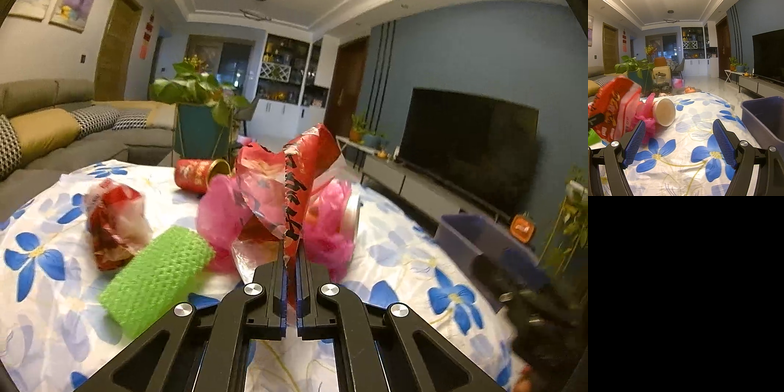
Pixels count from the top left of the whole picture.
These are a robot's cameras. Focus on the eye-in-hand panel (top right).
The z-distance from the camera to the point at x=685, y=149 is 19.2 cm.
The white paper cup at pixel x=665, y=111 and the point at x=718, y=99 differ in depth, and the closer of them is the white paper cup at pixel x=665, y=111.
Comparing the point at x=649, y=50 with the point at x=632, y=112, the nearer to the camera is the point at x=632, y=112.
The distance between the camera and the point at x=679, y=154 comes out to 18.3 cm.
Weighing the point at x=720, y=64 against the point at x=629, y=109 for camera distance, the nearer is the point at x=629, y=109.
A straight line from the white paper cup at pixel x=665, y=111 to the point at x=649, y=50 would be 370.6 cm long.
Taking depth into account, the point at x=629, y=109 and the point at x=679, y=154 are 13.5 cm apart.
